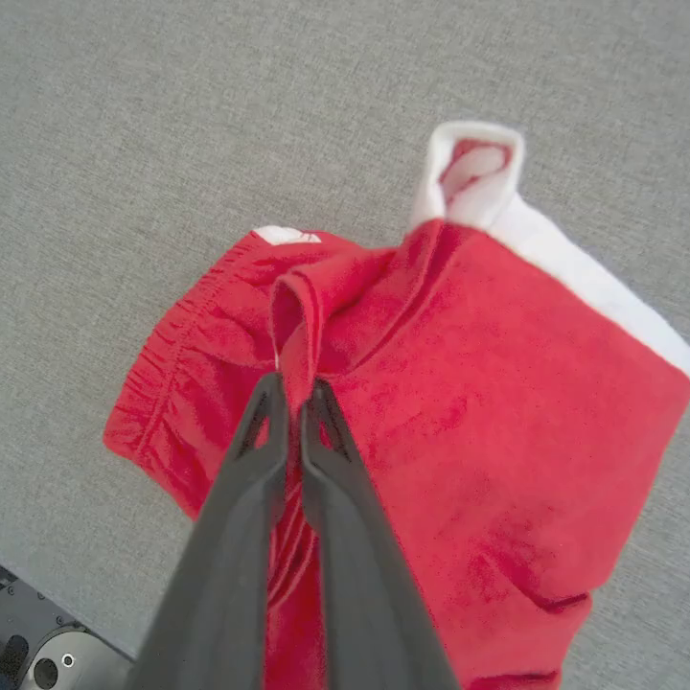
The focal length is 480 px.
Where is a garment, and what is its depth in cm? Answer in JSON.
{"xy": [511, 372], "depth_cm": 14.3}
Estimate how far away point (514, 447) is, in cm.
14.1
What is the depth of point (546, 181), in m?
0.184
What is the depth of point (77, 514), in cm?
20.7
